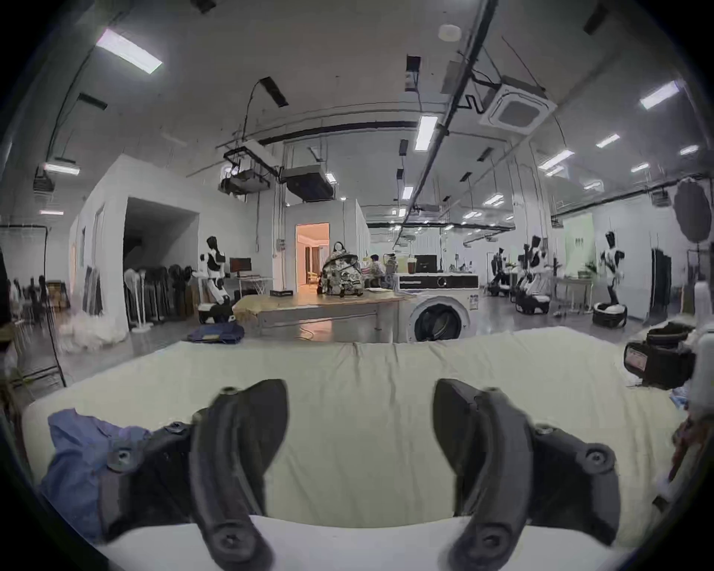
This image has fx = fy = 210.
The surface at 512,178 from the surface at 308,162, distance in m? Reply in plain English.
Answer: The actual distance between the surface at 512,178 and the surface at 308,162 is close to 7.20 m.
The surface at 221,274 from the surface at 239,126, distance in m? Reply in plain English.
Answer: The actual distance between the surface at 221,274 and the surface at 239,126 is close to 4.34 m.
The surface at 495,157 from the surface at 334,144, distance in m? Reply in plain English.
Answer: The actual distance between the surface at 495,157 and the surface at 334,144 is close to 6.00 m.
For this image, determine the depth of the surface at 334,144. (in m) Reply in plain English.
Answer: From where the picture was taken, the surface at 334,144 is about 6.02 m away.
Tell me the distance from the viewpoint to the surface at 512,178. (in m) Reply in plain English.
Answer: The z-distance from the camera to the surface at 512,178 is 5.19 m.
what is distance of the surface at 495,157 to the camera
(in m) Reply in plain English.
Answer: The distance between the lens and the surface at 495,157 is 5.94 m.
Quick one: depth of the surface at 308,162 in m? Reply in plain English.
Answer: The depth of the surface at 308,162 is 6.83 m.
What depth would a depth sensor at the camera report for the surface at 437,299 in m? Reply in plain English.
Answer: The surface at 437,299 lies at roughly 1.37 m from the camera.
